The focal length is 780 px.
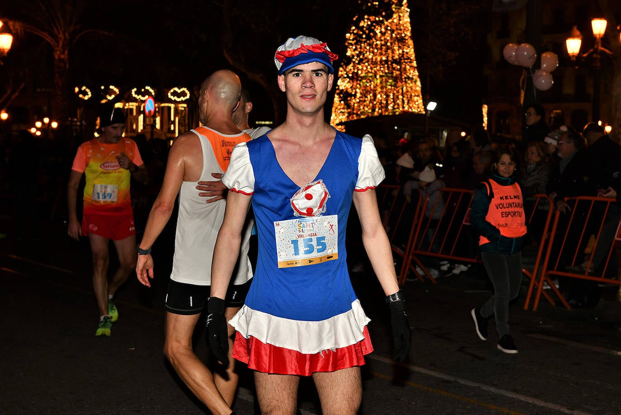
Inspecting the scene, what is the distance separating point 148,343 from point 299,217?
13.1ft

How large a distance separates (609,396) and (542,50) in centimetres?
6030

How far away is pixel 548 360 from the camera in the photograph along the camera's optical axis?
638cm

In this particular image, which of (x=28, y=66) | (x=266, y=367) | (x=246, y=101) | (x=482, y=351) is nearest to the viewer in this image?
(x=266, y=367)

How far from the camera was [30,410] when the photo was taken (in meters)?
5.05

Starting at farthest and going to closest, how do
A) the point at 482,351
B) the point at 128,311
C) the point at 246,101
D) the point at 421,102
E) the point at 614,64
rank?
the point at 421,102, the point at 614,64, the point at 128,311, the point at 482,351, the point at 246,101

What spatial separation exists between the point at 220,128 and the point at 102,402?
205 cm

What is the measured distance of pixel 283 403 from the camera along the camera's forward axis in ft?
10.6

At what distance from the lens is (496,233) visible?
662 centimetres

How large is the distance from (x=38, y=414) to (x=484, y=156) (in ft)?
21.9

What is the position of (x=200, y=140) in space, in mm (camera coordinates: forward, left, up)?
(4469, 627, 381)

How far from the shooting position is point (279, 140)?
3295mm

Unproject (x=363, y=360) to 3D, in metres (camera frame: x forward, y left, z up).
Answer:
(3.29, -0.22, -0.64)

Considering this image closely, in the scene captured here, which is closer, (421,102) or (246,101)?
(246,101)

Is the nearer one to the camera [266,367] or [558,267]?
[266,367]

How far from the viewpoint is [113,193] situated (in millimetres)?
6969

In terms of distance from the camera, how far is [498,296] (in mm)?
6715

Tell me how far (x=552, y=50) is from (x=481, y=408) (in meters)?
67.8

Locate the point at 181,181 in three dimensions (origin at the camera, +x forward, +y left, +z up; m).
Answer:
(4.38, 0.72, 0.14)

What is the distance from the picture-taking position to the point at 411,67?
27297 mm

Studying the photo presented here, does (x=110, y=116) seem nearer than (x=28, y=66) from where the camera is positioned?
Yes

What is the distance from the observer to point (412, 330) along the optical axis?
7523mm

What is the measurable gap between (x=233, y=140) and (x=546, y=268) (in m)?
5.12
